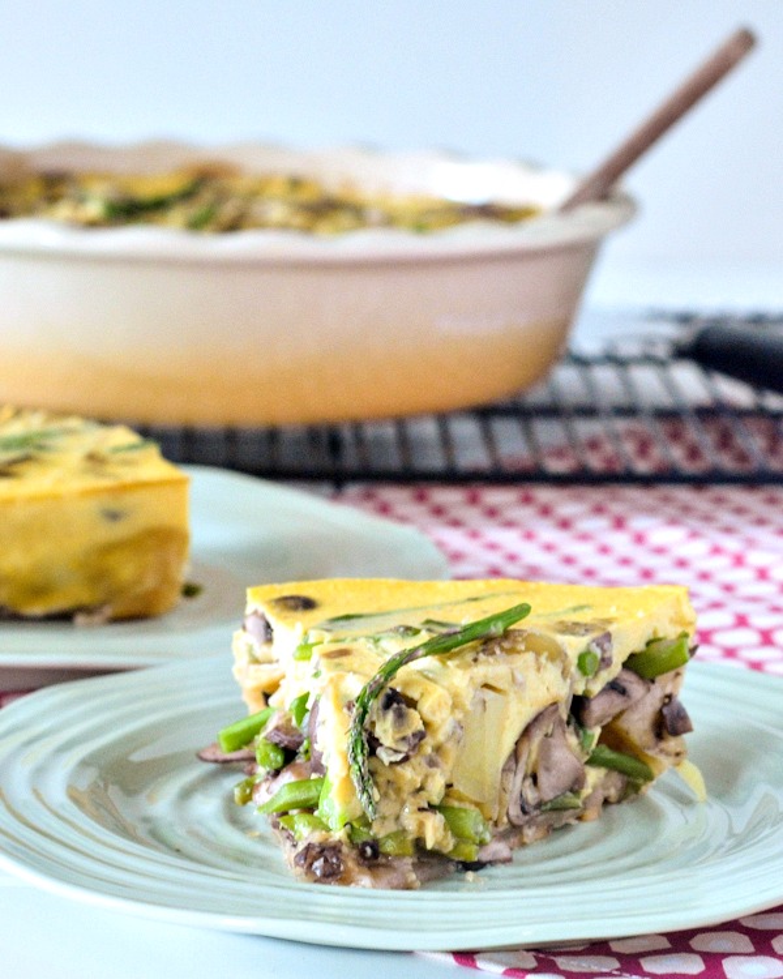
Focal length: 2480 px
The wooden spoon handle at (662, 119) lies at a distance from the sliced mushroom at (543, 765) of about 42.5 centimeters.
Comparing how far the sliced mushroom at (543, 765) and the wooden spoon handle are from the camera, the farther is the wooden spoon handle.
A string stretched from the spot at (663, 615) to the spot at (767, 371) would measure 33.4 centimeters.
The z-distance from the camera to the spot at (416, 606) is 56.6 centimeters.
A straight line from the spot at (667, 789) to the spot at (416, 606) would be 7.2 centimeters long.
